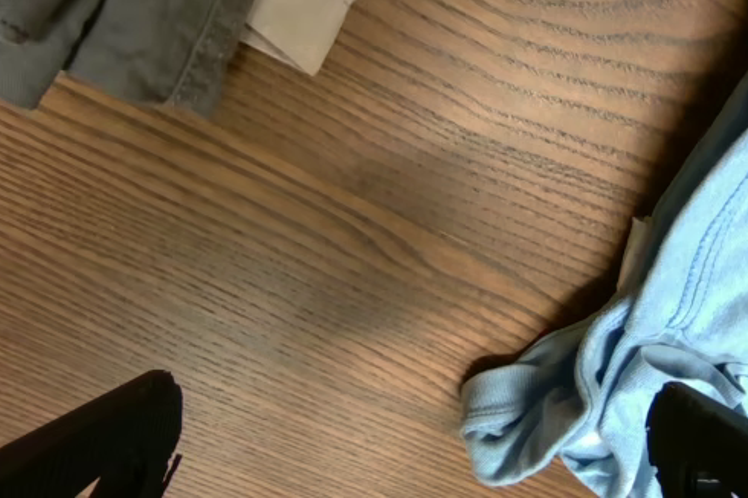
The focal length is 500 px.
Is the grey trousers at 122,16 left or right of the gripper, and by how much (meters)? left: 0.073 m
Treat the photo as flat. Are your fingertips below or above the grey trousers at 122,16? below
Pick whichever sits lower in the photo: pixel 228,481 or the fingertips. pixel 228,481
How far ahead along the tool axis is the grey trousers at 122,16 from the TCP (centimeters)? 6.1 cm
